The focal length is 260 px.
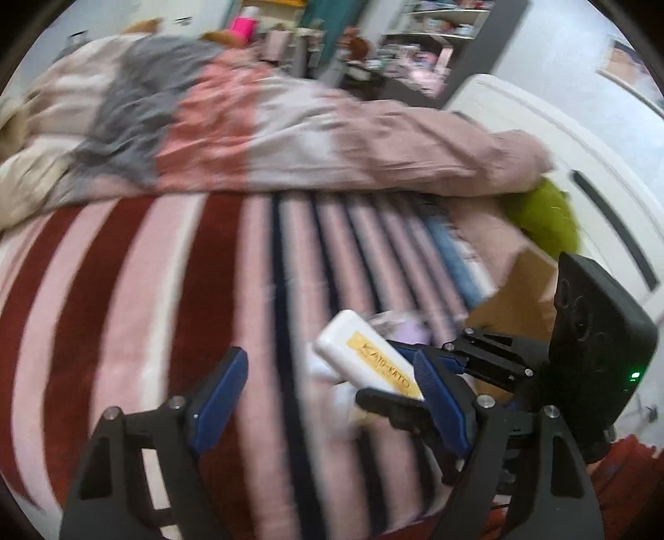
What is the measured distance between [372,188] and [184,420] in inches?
19.59

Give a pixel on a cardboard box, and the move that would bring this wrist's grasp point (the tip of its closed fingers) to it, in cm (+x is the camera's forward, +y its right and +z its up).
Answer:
(515, 299), offset (13.8, 24.0, 1.1)

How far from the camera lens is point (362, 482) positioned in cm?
19.0

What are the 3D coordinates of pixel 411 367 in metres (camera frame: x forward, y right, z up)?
(0.167, 0.056, -0.061)

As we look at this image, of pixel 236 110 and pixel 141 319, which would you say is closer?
pixel 141 319

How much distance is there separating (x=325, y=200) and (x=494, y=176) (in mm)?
448

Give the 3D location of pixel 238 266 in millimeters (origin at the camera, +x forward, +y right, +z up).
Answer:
(300, -114, 18)

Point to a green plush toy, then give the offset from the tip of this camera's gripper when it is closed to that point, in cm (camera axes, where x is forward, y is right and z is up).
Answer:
[544,216], offset (41.0, 63.2, 22.7)

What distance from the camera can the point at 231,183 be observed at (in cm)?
37.1

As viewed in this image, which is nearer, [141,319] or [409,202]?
[141,319]

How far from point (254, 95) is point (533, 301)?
524 millimetres

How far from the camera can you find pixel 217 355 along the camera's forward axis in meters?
0.223

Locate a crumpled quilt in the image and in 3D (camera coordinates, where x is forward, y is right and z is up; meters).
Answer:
[291,137], at (0.378, -0.068, 0.243)

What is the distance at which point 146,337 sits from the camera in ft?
0.655

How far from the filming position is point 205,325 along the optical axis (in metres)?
0.236

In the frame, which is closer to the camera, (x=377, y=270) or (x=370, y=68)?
(x=377, y=270)

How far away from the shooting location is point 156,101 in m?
0.275

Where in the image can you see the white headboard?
(581, 166)

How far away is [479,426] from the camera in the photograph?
0.202 feet

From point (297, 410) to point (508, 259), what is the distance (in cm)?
55.9

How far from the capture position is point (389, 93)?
109.1cm
